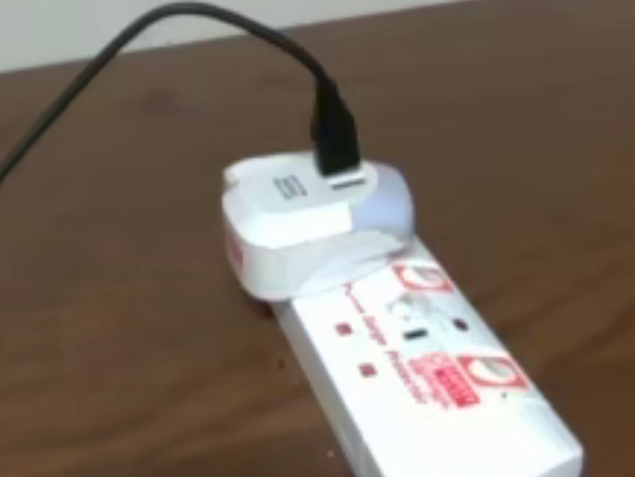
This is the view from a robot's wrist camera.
Estimate depth: the socket at 428,390. 310 mm.
which of the point at 624,305 and the point at 528,460 does the camera see from farther away The point at 624,305.
Determine the distance from the socket at 428,390 to the point at 162,197. 198 mm.
From where the camera is, is the point at 282,168 the more distant one compared to the point at 501,177? Answer yes or no. No.
